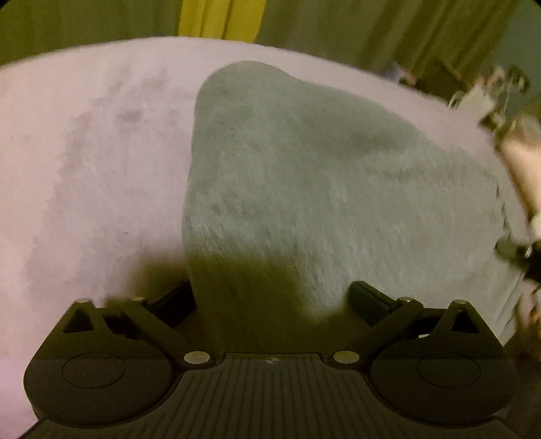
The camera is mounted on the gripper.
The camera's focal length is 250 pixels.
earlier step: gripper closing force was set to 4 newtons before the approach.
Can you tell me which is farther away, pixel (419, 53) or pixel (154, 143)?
Pixel (419, 53), I'd say.
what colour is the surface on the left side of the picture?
it's a pale pinkish mauve.
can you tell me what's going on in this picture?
two black gripper fingers are down at the near edge of a rumpled grey-green cloth on a pale mauve surface, with some patterned material off to the right.
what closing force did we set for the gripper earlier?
4 newtons
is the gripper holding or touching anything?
it looks to be touching the near edge of a piece of grey-green fabric, though it's hard to tell if it has a firm grip.
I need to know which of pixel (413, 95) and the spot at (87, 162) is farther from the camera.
Pixel (413, 95), by depth.
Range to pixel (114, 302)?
That's 12.5 centimetres.
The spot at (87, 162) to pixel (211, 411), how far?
Best guess: 20.2 centimetres.
